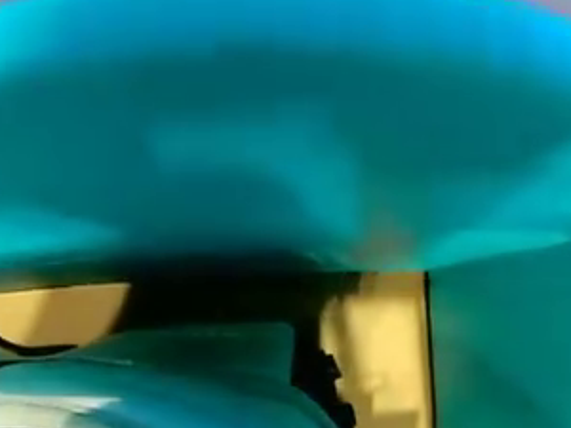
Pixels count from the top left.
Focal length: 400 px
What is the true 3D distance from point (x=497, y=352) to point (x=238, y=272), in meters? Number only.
0.091
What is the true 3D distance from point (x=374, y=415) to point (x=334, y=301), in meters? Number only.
0.050
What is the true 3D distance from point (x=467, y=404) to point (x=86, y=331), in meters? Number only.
0.150
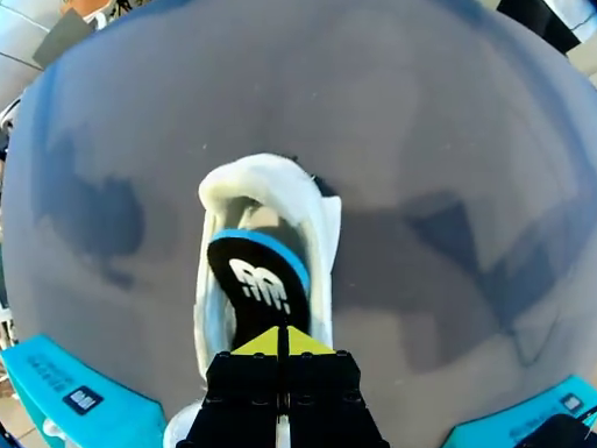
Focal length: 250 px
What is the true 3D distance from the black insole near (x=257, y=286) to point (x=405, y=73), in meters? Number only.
0.243
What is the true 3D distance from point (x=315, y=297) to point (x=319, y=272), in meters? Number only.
0.013
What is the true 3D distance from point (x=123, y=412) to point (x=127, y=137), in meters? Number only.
0.357
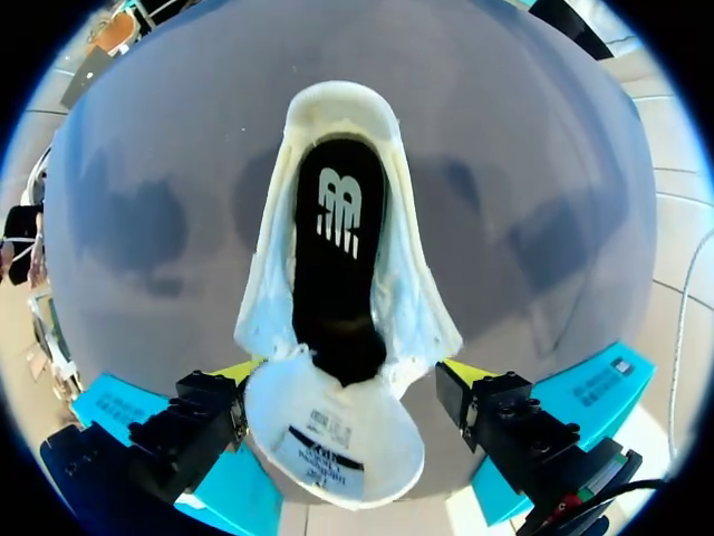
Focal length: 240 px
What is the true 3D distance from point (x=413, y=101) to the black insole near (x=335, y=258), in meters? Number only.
0.162
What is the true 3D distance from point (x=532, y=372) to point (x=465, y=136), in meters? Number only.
0.313
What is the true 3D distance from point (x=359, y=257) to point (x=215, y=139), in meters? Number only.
0.182
